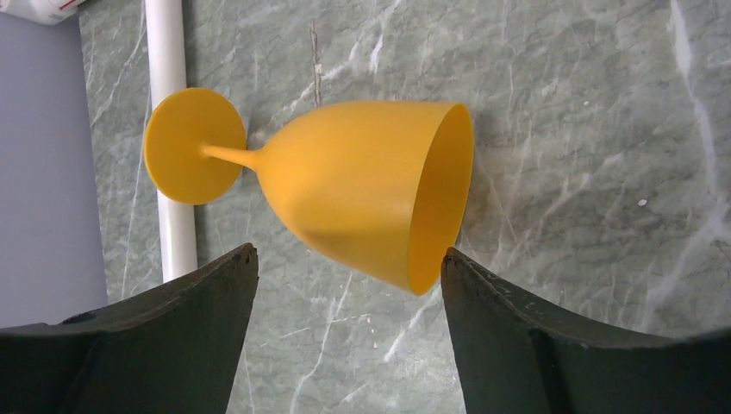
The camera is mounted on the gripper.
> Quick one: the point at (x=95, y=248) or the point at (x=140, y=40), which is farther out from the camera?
the point at (x=95, y=248)
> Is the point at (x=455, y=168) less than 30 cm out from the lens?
yes
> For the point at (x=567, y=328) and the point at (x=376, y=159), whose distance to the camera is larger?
the point at (x=376, y=159)
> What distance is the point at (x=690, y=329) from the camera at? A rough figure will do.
approx. 16 cm
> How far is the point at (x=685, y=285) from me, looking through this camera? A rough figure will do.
approx. 16 cm
